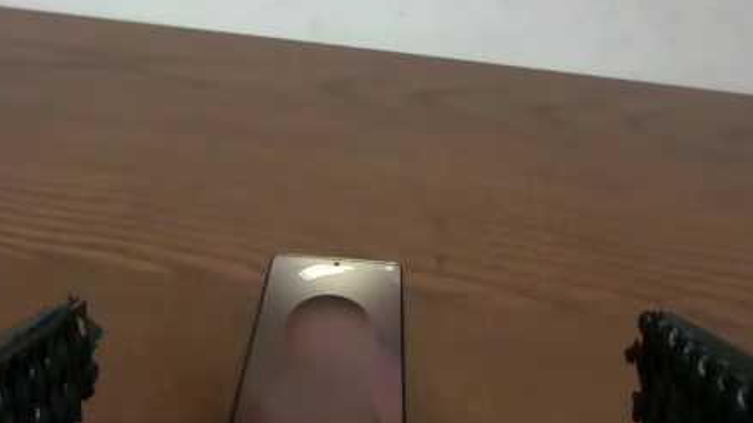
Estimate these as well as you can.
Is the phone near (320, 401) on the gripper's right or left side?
Left
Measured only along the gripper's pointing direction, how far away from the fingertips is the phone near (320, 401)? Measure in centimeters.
10.9 cm
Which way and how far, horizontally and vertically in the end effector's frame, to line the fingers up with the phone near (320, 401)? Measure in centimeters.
Left 2.5 cm and down 15.0 cm
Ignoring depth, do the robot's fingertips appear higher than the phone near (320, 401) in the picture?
Yes
